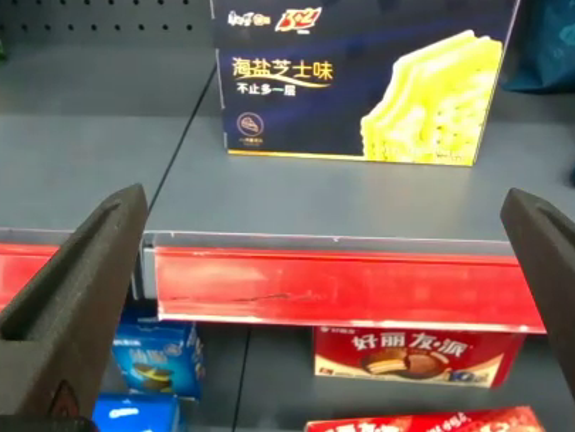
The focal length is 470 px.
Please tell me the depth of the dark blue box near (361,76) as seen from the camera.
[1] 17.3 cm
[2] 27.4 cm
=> 2
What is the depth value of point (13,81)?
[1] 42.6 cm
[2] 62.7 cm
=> 1
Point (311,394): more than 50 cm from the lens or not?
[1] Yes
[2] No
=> 1
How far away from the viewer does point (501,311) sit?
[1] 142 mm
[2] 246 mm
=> 2
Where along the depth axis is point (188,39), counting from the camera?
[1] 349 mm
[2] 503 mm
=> 2
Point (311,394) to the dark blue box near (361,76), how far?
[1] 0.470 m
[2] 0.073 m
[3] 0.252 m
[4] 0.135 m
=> 1
